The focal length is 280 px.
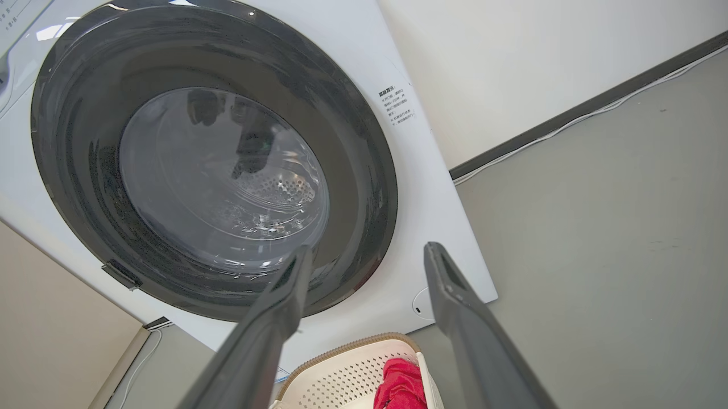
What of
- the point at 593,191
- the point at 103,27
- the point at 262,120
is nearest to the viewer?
the point at 103,27

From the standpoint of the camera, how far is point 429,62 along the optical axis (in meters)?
0.879

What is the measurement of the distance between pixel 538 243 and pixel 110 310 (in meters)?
2.098

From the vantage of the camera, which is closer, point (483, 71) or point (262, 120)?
point (262, 120)

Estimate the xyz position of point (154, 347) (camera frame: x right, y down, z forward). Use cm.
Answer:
(-113.9, 65.5, 148.3)

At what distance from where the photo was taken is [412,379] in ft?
1.562

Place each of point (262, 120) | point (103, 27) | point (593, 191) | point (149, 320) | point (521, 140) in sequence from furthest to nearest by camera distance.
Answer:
1. point (149, 320)
2. point (521, 140)
3. point (593, 191)
4. point (262, 120)
5. point (103, 27)

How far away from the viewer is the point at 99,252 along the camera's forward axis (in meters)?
0.446

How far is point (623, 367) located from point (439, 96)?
2.808ft

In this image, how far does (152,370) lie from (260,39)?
163.2cm

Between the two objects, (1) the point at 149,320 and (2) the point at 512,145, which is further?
(1) the point at 149,320

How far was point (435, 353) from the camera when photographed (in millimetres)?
590

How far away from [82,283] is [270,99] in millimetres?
1872

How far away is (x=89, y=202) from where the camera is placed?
40.3cm

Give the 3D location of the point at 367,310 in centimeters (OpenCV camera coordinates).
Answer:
(0.5, 18.6, 62.7)

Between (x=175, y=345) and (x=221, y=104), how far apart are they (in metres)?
1.447

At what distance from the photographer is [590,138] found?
90.5 centimetres

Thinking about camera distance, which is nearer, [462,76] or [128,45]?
[128,45]

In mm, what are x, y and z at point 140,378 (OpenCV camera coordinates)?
(-1093, 738, 1319)

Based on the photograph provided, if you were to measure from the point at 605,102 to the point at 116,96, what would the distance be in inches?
56.53

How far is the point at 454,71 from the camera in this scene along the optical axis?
0.903 m

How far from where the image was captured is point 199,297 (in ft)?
1.687

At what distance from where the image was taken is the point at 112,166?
38.8 cm
